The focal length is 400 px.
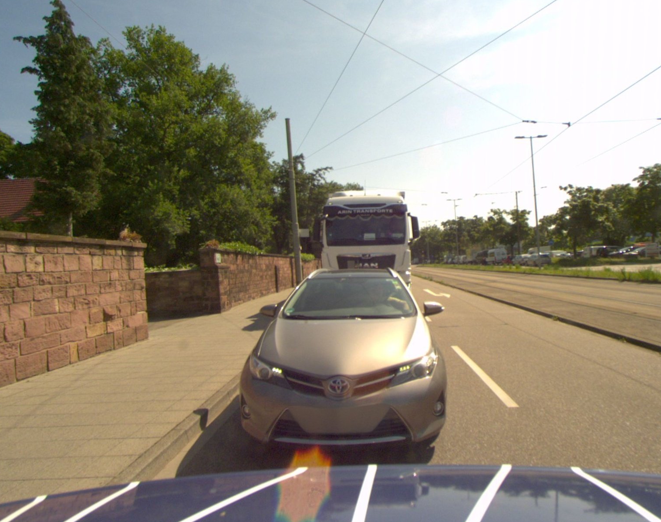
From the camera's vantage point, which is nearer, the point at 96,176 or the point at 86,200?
the point at 86,200

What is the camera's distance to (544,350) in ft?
21.8

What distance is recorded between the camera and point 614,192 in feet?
226

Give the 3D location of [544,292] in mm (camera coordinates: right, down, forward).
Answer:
(8834, 1302, 15281)

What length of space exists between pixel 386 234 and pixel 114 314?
7170 mm

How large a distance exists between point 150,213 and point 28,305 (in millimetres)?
20442

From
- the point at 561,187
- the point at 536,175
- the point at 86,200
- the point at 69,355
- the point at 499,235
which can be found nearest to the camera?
the point at 69,355

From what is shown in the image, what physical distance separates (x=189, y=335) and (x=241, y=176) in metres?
24.6

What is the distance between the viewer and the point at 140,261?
8.43 metres

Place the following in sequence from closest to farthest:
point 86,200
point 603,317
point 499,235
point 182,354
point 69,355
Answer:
point 69,355 < point 182,354 < point 603,317 < point 86,200 < point 499,235

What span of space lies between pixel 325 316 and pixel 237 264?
10476 mm

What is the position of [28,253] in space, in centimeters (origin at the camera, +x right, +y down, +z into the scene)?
(-411, -10, 598)

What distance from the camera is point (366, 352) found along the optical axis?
127 inches

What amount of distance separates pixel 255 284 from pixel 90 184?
267 inches

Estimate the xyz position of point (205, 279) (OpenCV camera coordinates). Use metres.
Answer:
(-3.81, 0.60, 12.97)

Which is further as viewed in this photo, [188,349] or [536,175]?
[536,175]

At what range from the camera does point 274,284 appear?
20118mm

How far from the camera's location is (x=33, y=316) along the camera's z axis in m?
5.95

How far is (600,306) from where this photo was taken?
10771mm

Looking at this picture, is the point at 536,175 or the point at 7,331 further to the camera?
the point at 536,175

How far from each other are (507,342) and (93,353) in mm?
7381

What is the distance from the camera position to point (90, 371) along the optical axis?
21.6ft

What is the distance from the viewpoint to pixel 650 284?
48.0 ft
